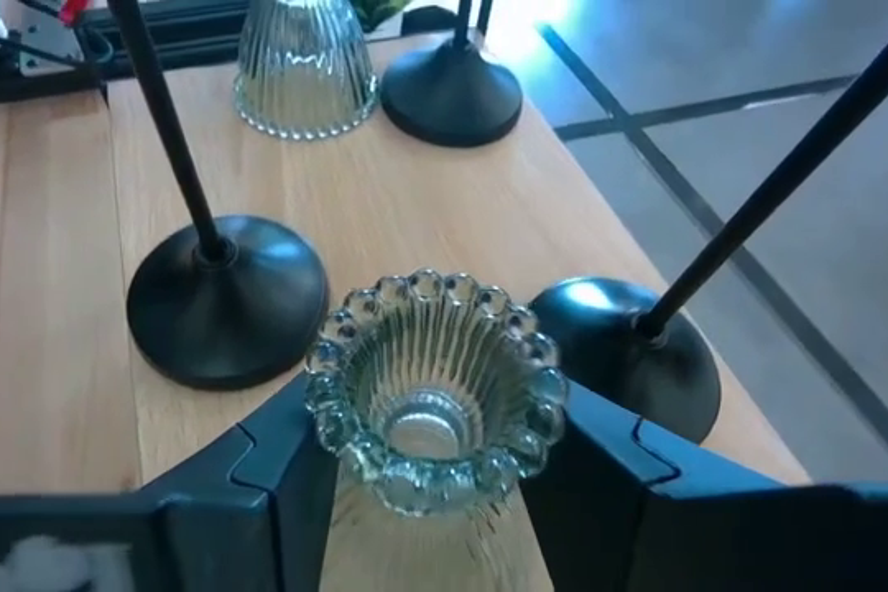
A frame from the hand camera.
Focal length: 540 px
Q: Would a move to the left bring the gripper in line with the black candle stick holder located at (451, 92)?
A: No
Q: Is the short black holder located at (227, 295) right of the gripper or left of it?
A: That's left.
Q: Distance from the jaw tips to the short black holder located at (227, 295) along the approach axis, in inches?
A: Close to 2.4 in.
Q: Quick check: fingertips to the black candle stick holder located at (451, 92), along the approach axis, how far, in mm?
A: Approx. 160 mm.
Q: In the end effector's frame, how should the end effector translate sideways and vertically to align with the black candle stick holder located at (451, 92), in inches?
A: Move the gripper 0.8 in right and 2.2 in up.
